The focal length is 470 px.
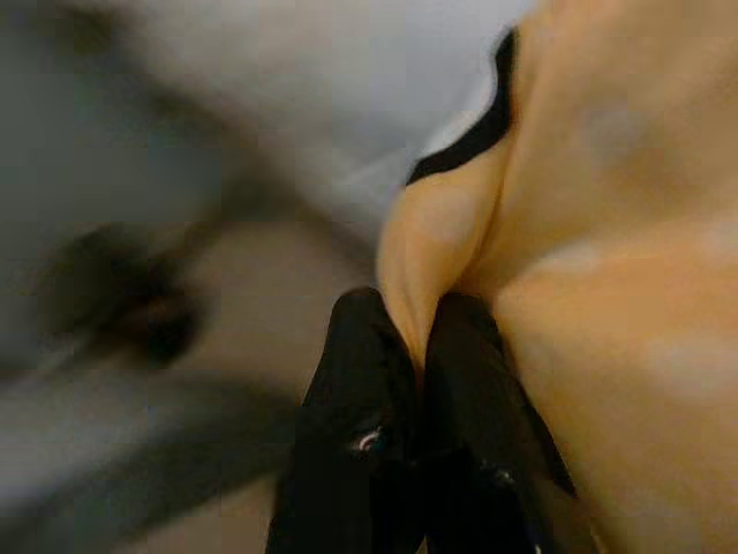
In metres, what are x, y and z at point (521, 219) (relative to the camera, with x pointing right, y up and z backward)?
(0.026, 0.009, -0.081)

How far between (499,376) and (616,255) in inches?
1.26

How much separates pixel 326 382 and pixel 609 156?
0.058m

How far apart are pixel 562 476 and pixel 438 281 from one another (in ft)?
0.108

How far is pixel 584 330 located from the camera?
77mm

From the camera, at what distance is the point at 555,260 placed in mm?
83

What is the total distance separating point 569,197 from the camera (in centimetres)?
8.0

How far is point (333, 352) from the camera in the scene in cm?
7.0

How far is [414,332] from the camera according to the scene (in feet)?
0.248

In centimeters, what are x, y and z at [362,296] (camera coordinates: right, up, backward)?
(-0.1, -0.4, -8.0)

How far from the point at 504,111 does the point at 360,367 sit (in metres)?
0.049

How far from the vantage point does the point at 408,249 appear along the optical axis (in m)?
0.078

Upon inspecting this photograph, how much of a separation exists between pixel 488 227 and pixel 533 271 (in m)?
0.012

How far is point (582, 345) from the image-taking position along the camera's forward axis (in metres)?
0.076

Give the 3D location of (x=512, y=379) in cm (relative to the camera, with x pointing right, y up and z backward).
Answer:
(2.1, -1.5, -6.8)

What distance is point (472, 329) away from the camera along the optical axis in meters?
0.074

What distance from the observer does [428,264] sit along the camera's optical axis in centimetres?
7.7

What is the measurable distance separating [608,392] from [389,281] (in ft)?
0.125
